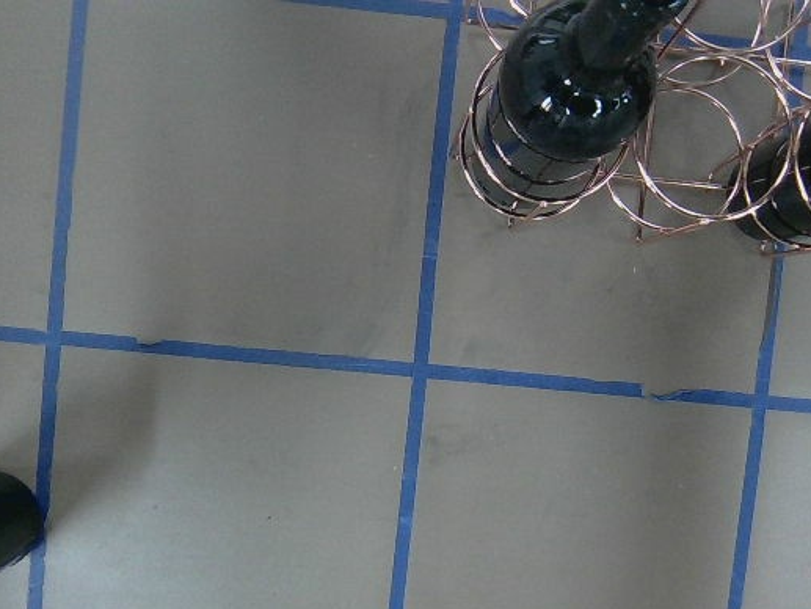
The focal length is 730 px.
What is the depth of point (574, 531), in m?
0.503
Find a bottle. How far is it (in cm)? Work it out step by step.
Pixel: (573, 90)
Opposite edges: (503, 55), (645, 114)
Size in pixels = sqrt((645 - 503)^2 + (114 - 55)^2) = 154 px
True size ≈ 7.1 cm
Depth = focal length * true size / size in pixels = 730 * 7.1 / 154 = 33.7 cm
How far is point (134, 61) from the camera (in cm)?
47.0
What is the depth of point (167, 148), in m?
0.475
